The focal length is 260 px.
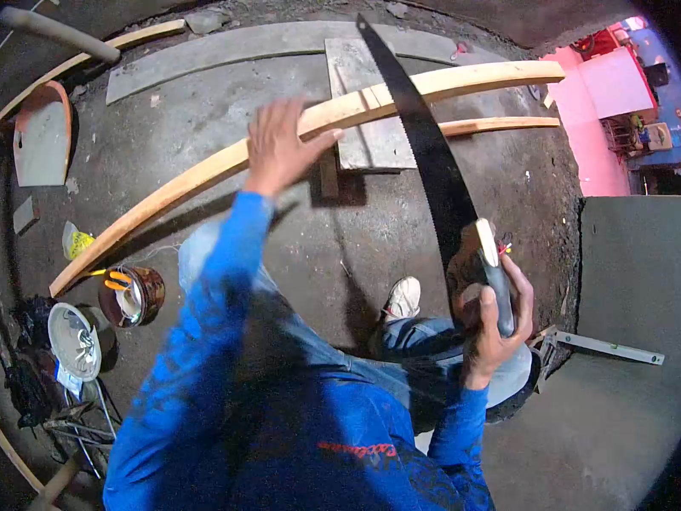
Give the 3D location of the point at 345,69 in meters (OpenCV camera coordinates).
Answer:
(0.018, -0.366, 0.425)

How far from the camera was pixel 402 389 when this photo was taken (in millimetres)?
408

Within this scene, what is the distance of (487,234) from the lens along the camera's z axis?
0.24 metres

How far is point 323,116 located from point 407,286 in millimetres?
521

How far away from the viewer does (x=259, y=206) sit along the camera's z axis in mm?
325

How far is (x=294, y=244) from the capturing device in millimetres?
723

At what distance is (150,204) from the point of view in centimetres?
42.7

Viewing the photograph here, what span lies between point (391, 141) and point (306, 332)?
0.39m

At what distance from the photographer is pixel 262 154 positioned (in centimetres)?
32.7

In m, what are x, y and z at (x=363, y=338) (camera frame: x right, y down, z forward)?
(0.071, 0.252, 0.771)

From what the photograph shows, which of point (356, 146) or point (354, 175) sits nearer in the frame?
point (356, 146)

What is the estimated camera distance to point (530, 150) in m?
0.91

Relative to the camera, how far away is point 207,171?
420 mm

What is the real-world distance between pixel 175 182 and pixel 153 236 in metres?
0.25

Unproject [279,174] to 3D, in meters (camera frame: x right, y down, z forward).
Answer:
(-0.079, -0.107, 0.329)

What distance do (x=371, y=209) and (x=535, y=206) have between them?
79.6 cm

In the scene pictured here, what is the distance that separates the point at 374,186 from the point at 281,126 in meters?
0.47

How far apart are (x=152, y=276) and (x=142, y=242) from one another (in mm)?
99

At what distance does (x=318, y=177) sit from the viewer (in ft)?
2.27
